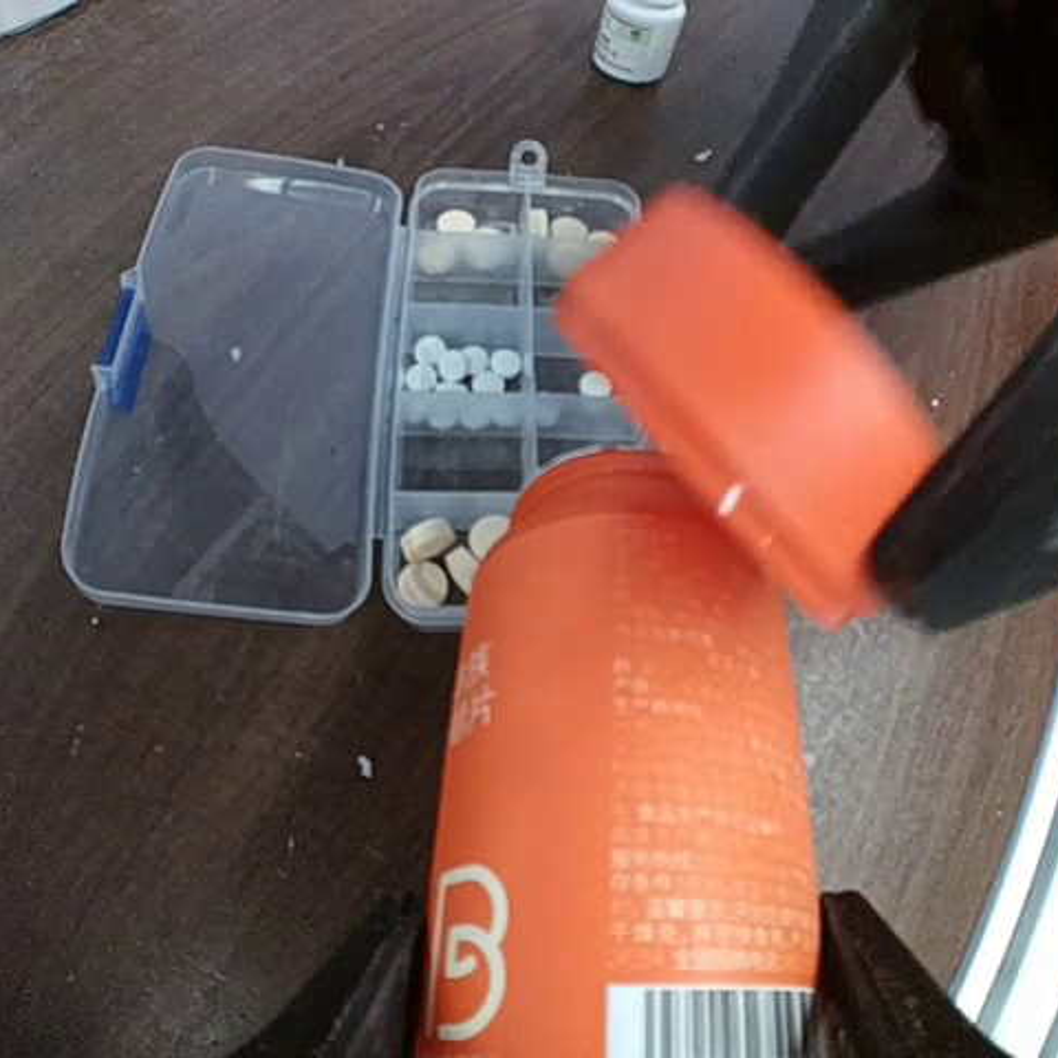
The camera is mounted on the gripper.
Looking at the gripper camera image, is the orange cap at [774, 402] narrower than 9mm? Yes or no?
No
If the orange cap at [774, 402] marks the destination, how far should the small white bottle at [635, 38] travel left/right, up/down and forward/back as the camera sees it? Measure in millimeters.
Right: 6mm / down: 174mm / back: 166mm
Taking the orange cap at [774, 402] as the fixed target, in which direction, right or left, must the box at [258, 446] travel within the frame?
Right
Which way along the image's horizontal axis does the box at [258, 446] need to go to meet the orange bottle at [622, 898]? Reply with left or right.
Right
